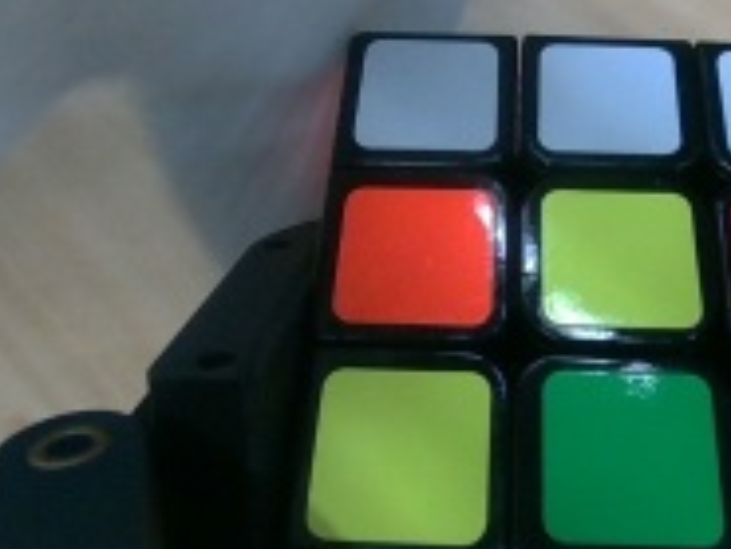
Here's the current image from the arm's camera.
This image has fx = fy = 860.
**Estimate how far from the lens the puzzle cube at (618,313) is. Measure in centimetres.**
7.9 centimetres

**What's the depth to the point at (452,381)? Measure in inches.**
3.1 inches

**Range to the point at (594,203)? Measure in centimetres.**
8.5 centimetres

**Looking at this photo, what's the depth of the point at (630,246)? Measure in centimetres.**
8.2 centimetres

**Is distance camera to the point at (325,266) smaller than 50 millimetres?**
No

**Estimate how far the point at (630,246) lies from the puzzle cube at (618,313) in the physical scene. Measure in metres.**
0.008 metres

